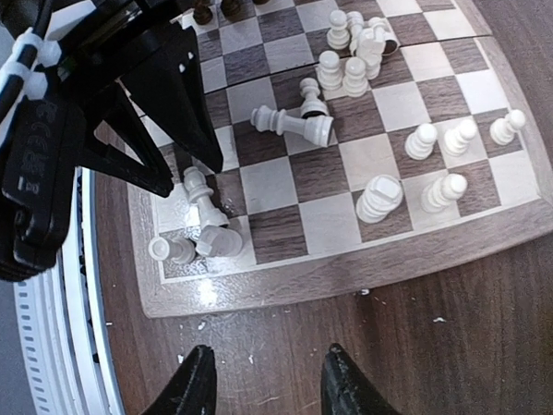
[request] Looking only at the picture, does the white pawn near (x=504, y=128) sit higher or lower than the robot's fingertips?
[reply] higher
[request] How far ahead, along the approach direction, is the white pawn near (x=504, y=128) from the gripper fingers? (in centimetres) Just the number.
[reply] 8.6
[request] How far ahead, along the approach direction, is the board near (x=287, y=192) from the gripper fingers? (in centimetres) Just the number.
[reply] 10.3
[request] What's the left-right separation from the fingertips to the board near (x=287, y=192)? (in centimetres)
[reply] 1.3 right
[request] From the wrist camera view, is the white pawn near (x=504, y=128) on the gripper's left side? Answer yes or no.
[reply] no
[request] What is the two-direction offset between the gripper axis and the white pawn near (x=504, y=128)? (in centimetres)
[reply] 14.2 right / 6.2 up
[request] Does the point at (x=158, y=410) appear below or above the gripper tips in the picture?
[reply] below
